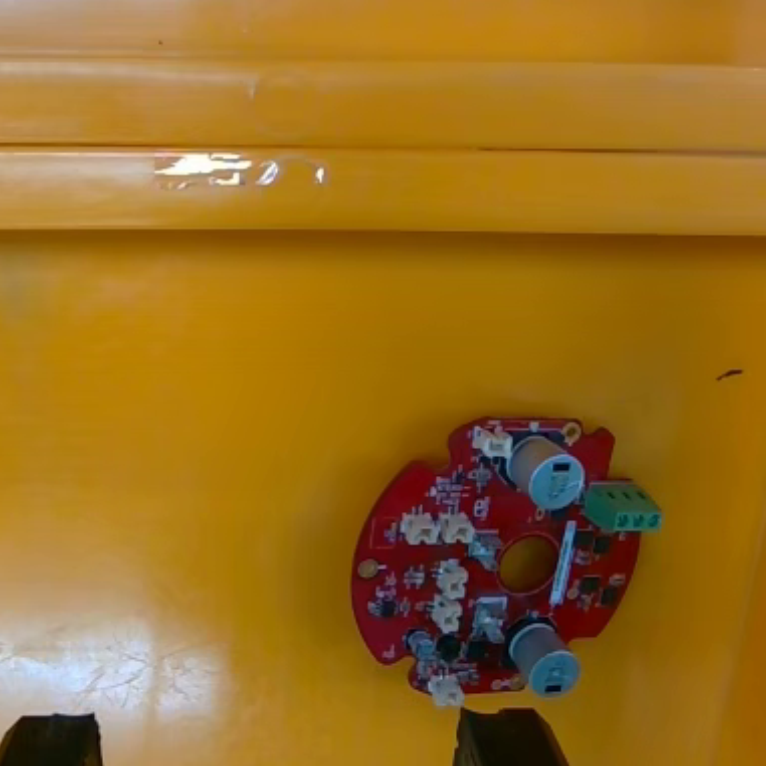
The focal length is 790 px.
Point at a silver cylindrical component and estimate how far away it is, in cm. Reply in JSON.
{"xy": [549, 475], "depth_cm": 20.5}
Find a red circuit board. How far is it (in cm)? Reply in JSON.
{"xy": [393, 588], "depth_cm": 22.6}
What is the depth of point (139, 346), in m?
0.218
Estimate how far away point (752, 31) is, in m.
0.202
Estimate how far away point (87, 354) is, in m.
0.218
